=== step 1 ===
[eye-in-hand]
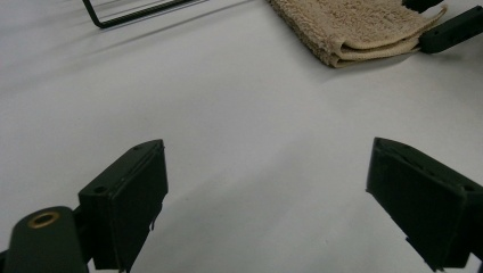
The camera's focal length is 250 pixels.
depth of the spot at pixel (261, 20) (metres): 0.22
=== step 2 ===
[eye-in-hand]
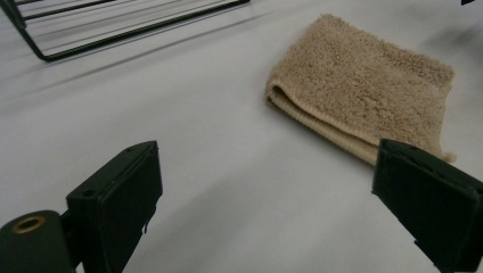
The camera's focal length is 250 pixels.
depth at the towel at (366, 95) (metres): 0.18
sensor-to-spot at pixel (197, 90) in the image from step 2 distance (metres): 0.18
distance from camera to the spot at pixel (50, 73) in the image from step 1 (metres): 0.17
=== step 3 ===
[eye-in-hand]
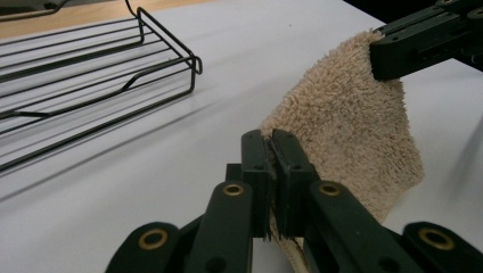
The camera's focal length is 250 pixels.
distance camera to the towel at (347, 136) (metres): 0.14
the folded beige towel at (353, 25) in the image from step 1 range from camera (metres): 0.20
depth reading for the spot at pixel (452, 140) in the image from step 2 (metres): 0.19
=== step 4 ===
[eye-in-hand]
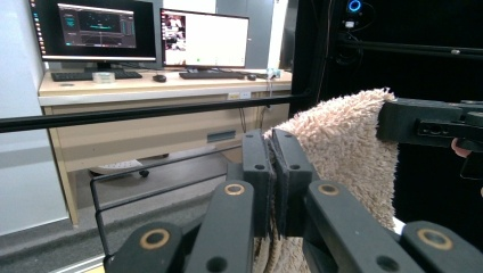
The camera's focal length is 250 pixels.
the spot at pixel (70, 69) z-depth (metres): 1.49
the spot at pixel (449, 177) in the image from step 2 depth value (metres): 0.07
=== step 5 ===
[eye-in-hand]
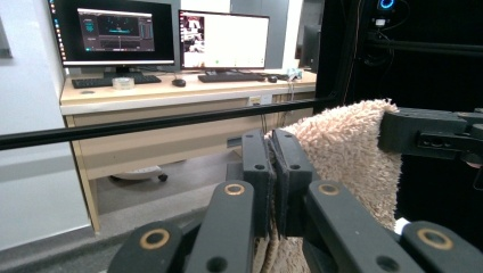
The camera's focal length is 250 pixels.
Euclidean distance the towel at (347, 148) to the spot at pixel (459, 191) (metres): 1.33
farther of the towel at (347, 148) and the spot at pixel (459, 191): spot at pixel (459, 191)
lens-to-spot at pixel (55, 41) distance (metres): 1.25
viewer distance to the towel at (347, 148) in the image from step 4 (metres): 0.16
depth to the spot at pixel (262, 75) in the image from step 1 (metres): 0.18
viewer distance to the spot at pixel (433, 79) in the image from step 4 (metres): 1.10
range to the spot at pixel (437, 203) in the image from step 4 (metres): 1.15
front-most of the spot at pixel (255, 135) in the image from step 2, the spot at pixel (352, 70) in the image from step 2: spot at pixel (255, 135) in the image from step 2
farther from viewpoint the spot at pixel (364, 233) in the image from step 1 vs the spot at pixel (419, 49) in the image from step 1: spot at pixel (419, 49) in the image from step 1
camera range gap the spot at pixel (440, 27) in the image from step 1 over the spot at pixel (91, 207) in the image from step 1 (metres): 0.14
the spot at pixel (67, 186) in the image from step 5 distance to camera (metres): 1.15
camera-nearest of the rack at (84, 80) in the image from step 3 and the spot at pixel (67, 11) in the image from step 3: rack at (84, 80) in the image from step 3
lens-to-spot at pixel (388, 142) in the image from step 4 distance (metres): 0.16
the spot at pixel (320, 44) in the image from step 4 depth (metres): 1.37
